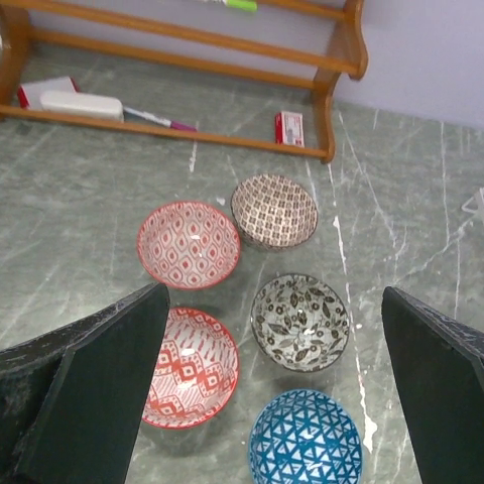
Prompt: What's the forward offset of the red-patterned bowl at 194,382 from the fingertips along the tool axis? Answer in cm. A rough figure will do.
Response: Approximately 8 cm.

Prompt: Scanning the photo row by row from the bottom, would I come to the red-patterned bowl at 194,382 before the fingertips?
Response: Yes.

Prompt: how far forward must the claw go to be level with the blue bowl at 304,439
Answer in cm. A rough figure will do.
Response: 3 cm ahead.

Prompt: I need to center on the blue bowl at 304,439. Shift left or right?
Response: Pretty sure it's right.

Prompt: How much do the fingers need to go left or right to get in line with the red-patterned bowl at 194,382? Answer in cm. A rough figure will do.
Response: Something like 9 cm to the left.

